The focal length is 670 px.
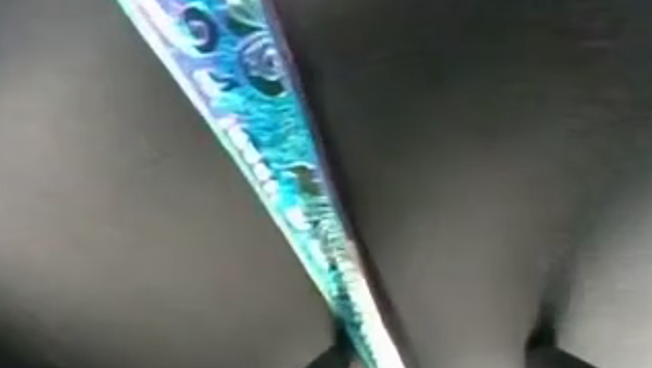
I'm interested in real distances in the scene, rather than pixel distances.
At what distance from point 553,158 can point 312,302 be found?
0.144 feet

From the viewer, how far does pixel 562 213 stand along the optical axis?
9.2 centimetres

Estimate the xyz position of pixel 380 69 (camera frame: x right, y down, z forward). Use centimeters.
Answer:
(0.7, -1.4, 8.6)

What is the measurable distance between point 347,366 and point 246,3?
50mm

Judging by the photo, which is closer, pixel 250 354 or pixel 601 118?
pixel 601 118

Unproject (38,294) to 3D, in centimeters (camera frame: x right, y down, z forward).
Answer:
(-4.8, 1.9, 11.5)

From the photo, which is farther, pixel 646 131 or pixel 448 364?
pixel 448 364

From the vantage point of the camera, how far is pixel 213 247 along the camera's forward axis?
10.4 cm

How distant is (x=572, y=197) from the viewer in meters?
0.090

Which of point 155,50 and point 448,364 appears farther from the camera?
point 448,364

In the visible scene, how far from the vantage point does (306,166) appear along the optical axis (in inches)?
3.68

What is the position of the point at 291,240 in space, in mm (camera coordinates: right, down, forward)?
(-5, 9, 100)

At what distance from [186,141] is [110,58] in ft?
0.046

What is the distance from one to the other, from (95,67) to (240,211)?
2.7 centimetres

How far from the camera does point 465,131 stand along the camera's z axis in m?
0.088

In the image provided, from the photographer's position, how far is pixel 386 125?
9.0 centimetres

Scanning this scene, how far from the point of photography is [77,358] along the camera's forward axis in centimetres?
12.2

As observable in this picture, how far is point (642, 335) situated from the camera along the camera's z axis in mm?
100

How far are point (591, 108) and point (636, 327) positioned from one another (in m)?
0.039

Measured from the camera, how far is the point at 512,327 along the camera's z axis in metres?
0.103
